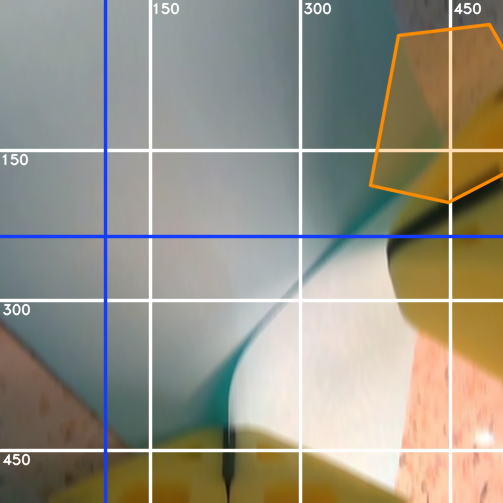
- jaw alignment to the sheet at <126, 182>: 2 centimeters to the left and 5 centimeters up
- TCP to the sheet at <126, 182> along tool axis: 1 centimeter
